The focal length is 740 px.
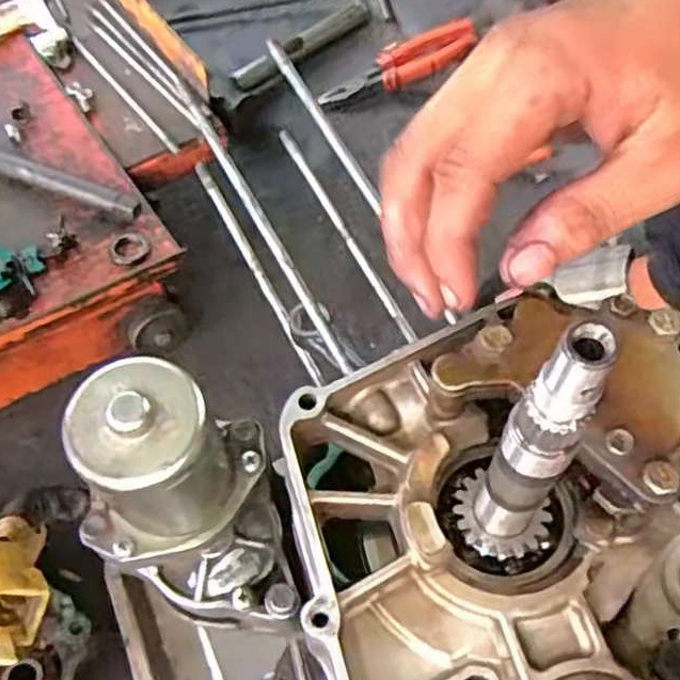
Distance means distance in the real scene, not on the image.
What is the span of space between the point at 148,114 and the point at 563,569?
0.487m

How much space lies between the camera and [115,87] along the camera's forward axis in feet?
2.022

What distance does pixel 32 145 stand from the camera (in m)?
0.571

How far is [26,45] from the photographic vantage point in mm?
647

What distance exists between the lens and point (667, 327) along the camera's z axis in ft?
0.788

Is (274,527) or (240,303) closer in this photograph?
(274,527)

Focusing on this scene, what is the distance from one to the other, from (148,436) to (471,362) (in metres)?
0.108

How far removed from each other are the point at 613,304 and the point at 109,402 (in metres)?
0.169

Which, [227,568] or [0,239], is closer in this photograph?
[227,568]

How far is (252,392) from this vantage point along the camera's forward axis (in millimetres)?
642

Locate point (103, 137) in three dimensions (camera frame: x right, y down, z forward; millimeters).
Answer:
(-183, -154, 588)

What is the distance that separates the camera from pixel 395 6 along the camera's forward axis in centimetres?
94.9

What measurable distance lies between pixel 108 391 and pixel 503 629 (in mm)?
151

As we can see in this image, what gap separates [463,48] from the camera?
85.9cm

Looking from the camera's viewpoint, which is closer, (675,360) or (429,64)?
(675,360)

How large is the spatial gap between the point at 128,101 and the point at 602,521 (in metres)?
0.514

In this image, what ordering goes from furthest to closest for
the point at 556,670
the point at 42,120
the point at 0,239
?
the point at 42,120
the point at 0,239
the point at 556,670

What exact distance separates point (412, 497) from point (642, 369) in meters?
0.082

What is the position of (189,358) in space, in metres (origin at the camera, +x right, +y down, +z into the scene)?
(-0.134, 0.018, 0.656)

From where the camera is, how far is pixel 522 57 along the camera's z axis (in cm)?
22.7

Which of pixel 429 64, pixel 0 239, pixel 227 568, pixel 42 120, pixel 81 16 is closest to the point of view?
pixel 227 568

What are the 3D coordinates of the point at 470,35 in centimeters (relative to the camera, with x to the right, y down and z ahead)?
(14.2, -32.9, 86.6)

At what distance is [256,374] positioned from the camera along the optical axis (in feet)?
2.127
